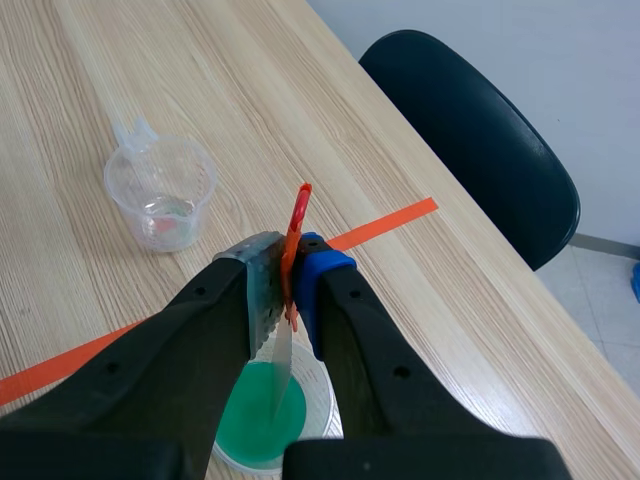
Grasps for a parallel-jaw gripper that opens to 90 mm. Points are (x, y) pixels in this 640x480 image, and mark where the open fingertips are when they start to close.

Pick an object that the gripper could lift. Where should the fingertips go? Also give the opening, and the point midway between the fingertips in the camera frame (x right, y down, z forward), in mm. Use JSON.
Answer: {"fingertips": [[87, 214], [154, 192]], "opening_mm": 59, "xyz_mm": [-185, -32, 354]}

